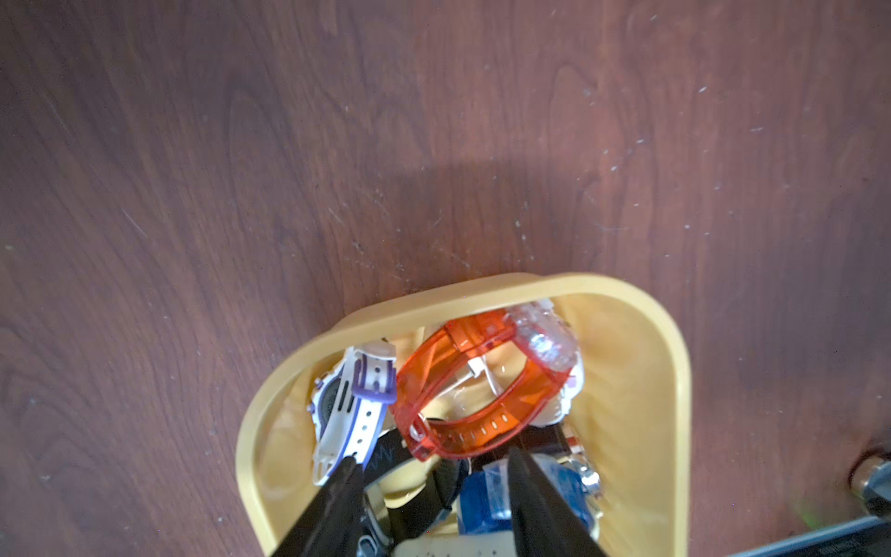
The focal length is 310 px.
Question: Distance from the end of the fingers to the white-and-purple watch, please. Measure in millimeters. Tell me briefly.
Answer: Approximately 43mm.

